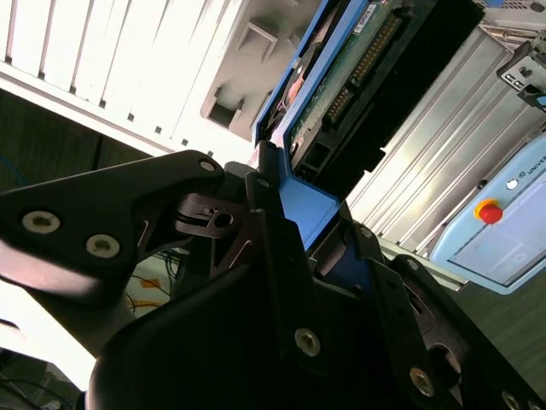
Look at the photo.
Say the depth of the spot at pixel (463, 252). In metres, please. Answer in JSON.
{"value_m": 0.56}
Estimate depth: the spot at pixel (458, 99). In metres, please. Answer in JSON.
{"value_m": 0.46}
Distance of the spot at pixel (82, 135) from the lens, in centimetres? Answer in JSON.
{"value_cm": 131}
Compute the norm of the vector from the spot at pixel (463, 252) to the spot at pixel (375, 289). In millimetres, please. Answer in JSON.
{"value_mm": 547}
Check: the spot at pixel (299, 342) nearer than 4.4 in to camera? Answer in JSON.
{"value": true}
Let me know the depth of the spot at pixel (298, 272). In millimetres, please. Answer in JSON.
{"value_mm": 82}
